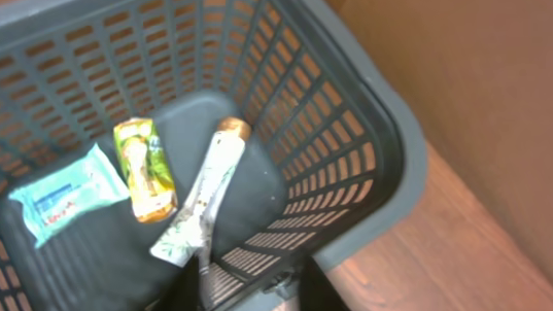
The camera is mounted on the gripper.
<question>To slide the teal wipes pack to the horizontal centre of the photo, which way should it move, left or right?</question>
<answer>right</answer>
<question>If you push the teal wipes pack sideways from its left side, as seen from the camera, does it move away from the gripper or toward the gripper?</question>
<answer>toward the gripper</answer>
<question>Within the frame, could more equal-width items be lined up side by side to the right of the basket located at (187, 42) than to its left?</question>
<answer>yes</answer>
